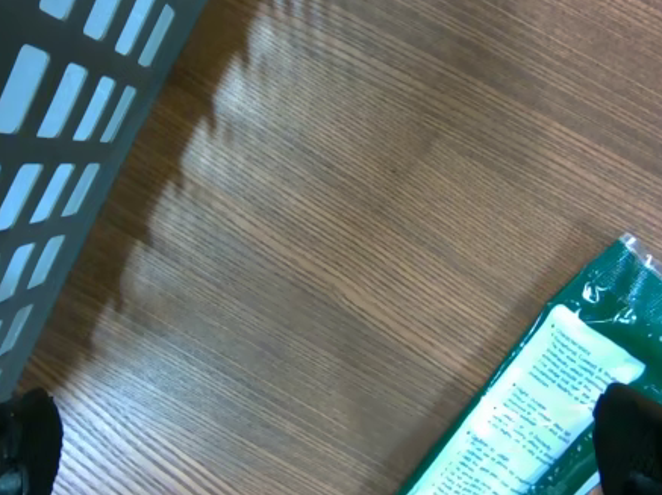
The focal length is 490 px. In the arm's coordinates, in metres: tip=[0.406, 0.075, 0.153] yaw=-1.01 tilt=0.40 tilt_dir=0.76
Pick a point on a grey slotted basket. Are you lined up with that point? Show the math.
Grey slotted basket: at (12, 58)
Spot straight below the gripper: (363, 284)
Gap right in the picture ≈ -0.097 m
Gap up in the picture ≈ 0.082 m
Picture right, in the arm's axes = (cos(yaw), sin(yaw)) = (cos(-1.01), sin(-1.01)) = (0.532, -0.847)
Picture up, in the arm's axes = (-sin(yaw), cos(yaw)) = (0.847, 0.532)
Move = gap right × picture right + gap up × picture up = -0.097 × (0.532, -0.847) + 0.082 × (0.847, 0.532) = (0.018, 0.126) m
New position = tip + move = (0.406, 0.075) + (0.018, 0.126) = (0.424, 0.201) m
Length of the move = √(0.018² + 0.126²) = 0.127 m
Lined up (within 0.02 m)? 0.127 ≥ 0.02, so no
